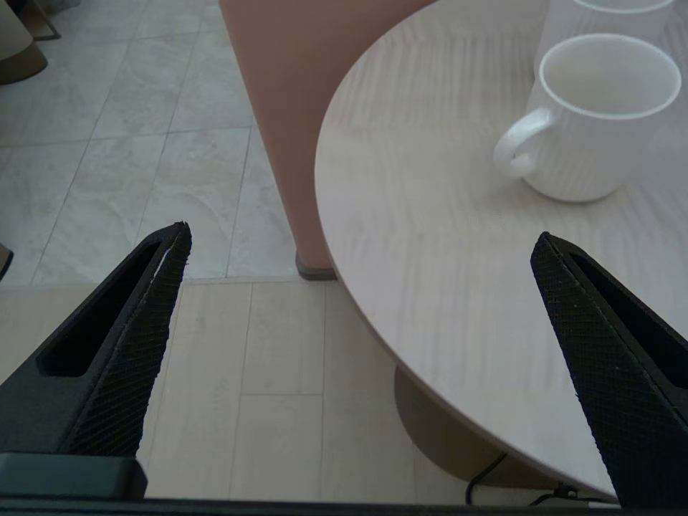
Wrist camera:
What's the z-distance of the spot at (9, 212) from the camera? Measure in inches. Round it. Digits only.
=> 60
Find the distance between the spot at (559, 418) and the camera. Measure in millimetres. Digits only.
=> 308
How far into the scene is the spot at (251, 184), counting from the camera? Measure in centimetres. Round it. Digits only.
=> 146
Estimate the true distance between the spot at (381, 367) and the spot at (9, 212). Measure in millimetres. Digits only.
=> 1350
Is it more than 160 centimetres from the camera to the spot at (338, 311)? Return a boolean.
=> false
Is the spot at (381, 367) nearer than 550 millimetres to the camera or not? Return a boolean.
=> false
